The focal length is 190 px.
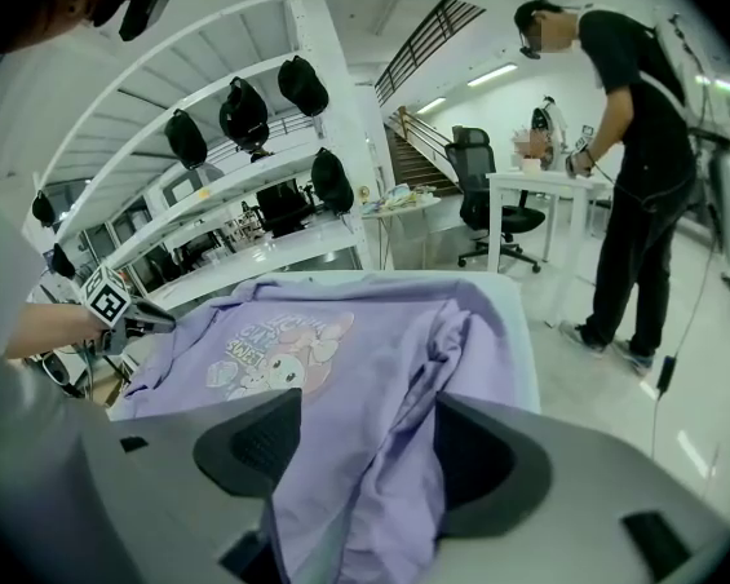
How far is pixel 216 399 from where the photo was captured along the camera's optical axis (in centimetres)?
19.1

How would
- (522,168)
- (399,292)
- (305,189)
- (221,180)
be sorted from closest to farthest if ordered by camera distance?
(399,292) → (221,180) → (522,168) → (305,189)

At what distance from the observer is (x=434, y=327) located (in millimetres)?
215

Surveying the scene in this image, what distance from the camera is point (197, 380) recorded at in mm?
222

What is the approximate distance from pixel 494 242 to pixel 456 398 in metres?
1.343

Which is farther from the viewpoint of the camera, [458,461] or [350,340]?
[350,340]

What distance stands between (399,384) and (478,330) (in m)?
0.113

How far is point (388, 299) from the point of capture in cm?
29.6

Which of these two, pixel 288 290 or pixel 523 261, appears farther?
pixel 523 261

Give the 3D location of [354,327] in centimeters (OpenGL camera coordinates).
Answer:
(-1.4, -4.8, -25.9)

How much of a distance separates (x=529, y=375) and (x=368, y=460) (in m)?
0.156

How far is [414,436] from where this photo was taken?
0.395 ft

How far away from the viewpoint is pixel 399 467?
106mm

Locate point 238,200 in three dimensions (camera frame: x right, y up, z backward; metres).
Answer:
(-0.893, 0.648, -1.164)

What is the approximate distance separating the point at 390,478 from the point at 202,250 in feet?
11.233

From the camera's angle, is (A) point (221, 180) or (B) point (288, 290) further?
(A) point (221, 180)

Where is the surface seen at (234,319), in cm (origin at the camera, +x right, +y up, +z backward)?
(-26.1, -5.4, -34.3)

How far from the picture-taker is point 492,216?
3.336 feet

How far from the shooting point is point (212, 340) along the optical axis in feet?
0.991

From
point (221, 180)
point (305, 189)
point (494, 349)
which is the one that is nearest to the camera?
point (494, 349)

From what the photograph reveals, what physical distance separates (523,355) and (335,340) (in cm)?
21.6

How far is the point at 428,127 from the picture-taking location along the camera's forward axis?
3.575 metres

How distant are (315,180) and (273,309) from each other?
0.566m
